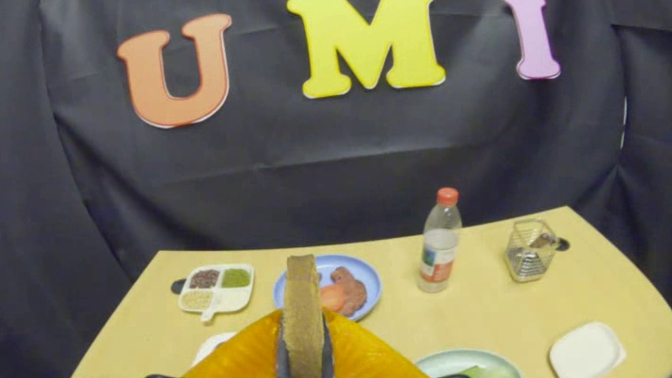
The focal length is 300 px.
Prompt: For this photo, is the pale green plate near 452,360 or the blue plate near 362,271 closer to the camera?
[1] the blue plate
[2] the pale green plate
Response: [2]

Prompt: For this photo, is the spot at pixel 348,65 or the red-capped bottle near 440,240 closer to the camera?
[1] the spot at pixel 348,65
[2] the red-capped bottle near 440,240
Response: [2]

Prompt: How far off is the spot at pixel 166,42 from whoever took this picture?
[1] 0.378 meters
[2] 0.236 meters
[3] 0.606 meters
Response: [3]

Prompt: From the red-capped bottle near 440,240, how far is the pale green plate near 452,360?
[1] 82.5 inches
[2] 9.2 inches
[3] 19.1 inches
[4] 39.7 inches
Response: [2]

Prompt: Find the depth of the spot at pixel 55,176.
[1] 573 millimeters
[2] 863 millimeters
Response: [1]

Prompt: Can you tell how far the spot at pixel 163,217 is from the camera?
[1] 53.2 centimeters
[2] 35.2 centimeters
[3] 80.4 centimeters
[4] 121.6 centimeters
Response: [3]

